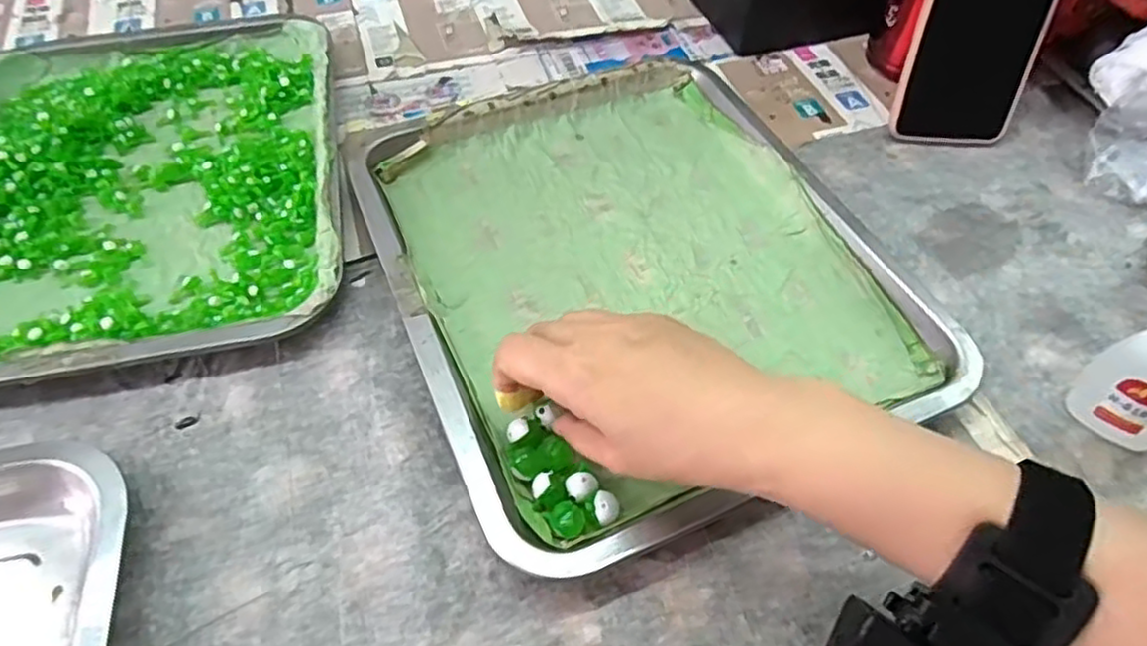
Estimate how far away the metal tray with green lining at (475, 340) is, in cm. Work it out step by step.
Edge pixels: (481, 530), (969, 336)
Physical size ≈ 30.2 cm
Apparent size = √((969 - 481)² + (530 - 336)²) = 525 px
Focal length ≈ 690 px
Distance from the camera = focal length · physical size / apparent size = 690 · 30.2 / 525 = 39.7 cm
